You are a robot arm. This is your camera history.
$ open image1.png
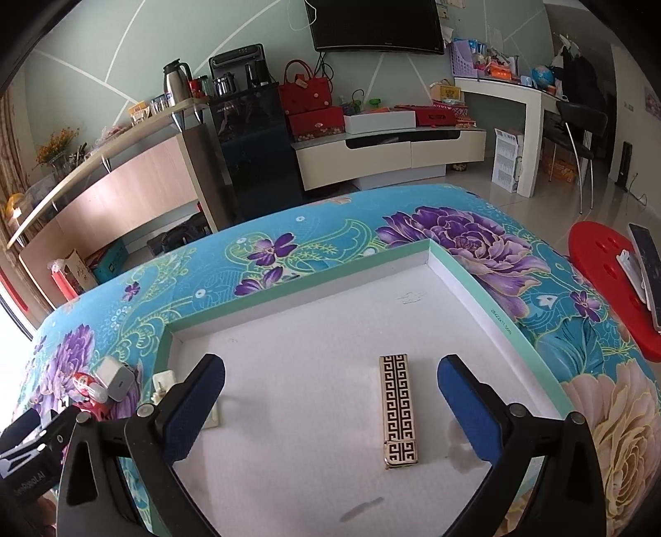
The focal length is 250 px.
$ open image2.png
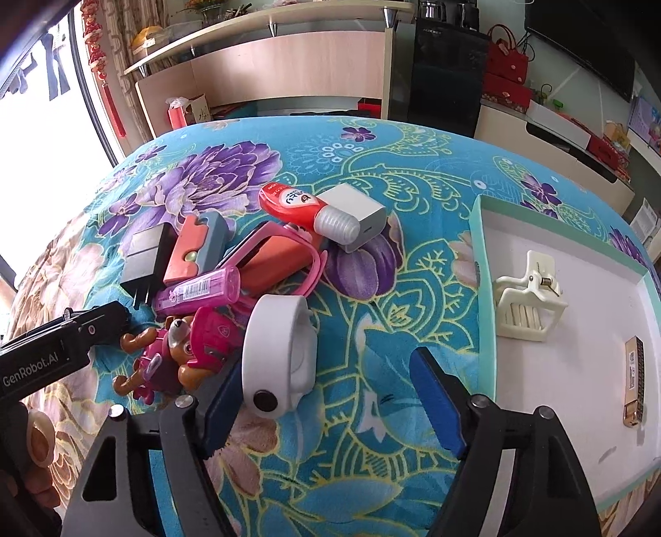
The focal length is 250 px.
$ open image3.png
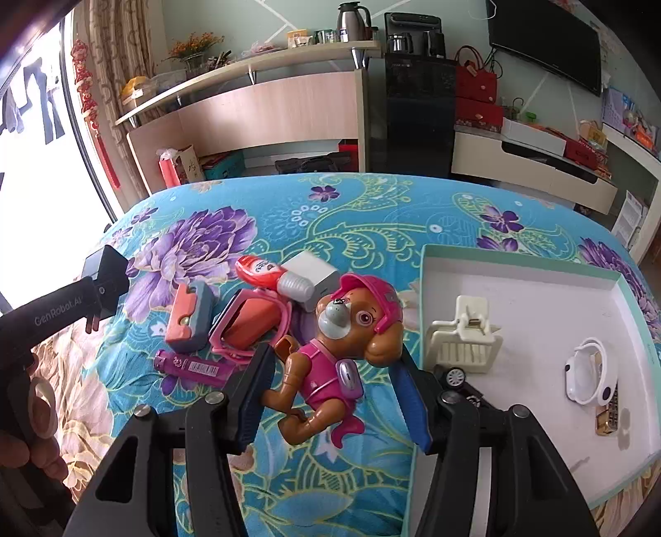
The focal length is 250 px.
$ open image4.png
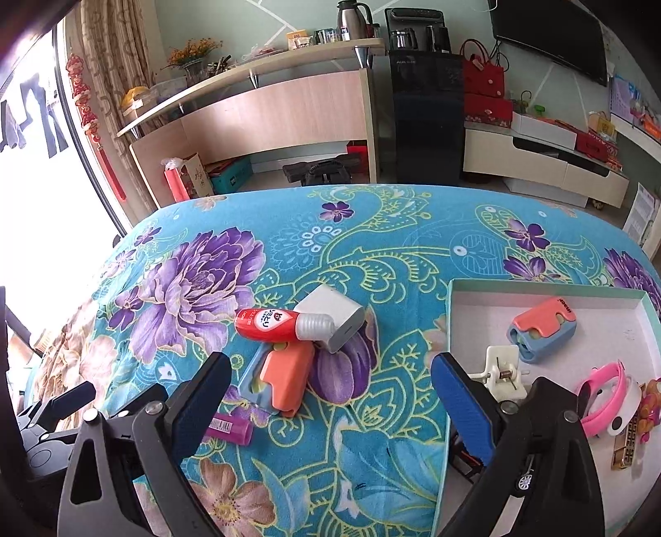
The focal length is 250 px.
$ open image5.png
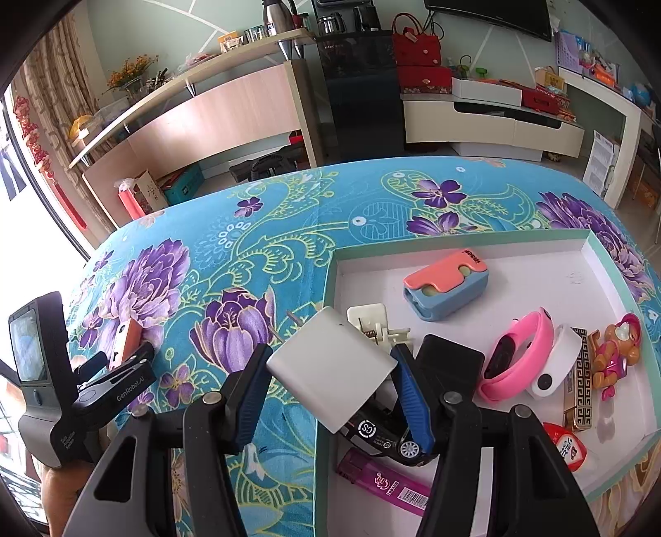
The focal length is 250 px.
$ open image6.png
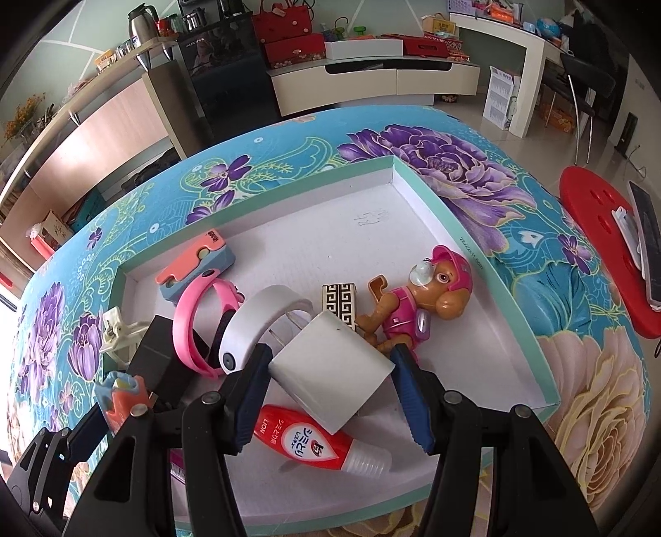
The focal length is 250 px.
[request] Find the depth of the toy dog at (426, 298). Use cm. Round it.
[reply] 13 centimetres
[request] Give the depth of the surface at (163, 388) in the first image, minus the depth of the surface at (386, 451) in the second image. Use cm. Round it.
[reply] 5 centimetres
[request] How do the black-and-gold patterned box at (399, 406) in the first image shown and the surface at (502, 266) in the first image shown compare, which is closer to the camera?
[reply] The black-and-gold patterned box at (399, 406) in the first image shown
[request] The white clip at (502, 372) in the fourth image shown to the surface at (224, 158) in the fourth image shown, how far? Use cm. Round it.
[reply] 173 centimetres
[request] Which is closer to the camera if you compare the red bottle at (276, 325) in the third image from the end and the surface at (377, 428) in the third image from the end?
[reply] The surface at (377, 428) in the third image from the end
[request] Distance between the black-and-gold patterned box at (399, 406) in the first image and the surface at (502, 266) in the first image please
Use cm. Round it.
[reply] 20 centimetres
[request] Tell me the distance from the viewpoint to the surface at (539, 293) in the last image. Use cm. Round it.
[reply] 14 centimetres
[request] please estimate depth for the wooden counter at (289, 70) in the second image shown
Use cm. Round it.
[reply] 99 centimetres
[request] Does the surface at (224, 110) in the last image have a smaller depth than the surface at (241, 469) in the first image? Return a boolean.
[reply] False
